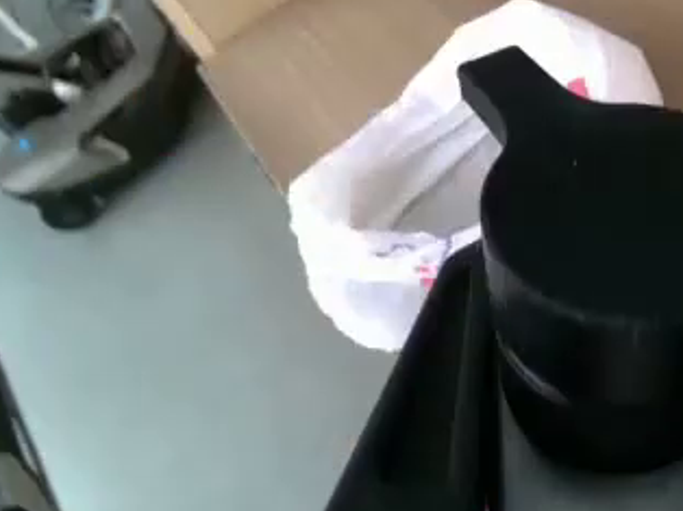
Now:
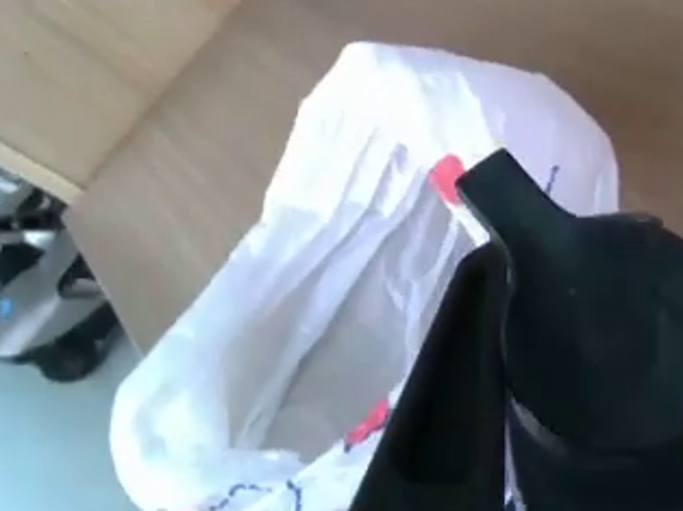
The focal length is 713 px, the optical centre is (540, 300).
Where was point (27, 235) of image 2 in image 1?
[55, 86]
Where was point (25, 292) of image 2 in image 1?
[43, 137]
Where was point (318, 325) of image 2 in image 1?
[427, 180]
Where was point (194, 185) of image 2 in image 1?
[326, 68]
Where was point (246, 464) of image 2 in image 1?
[404, 235]
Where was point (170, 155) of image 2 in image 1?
[304, 41]
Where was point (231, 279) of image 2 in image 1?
[370, 135]
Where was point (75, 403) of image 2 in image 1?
[63, 250]
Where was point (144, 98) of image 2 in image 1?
out of view
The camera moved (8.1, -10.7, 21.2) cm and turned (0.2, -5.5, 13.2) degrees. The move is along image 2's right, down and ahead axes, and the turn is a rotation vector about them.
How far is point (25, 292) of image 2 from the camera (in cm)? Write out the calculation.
In image 1: (43, 137)
Lens distortion: too large to triangulate
Estimated depth: about 157.5 cm
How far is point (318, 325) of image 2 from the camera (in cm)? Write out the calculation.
In image 1: (427, 180)
Lens distortion: small
Without the rotation = (427, 180) rotated by (-0.2, 5.5, -13.2) degrees = (472, 205)
Parallax in x = 472 - 318 = 154 px
Pixels from centre = 472 - 540 = -68 px
Depth = (focal length * move right - pixels from centre * move ahead) / parallax = (713 * 8.1 - (-68) * 21.2) / 154 = (5775.3 - (-1441.6)) / 154 = 7216.9 / 154 = 46.9 cm
